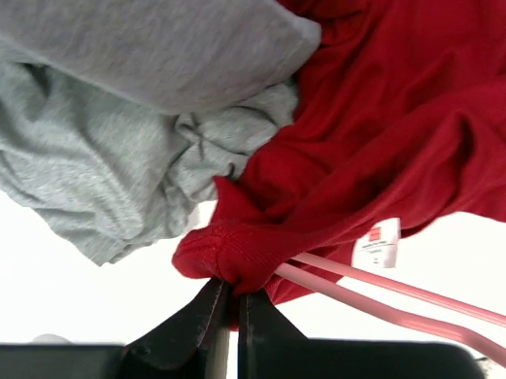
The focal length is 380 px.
estimated width of the small white label (centimetres) ... 1.9
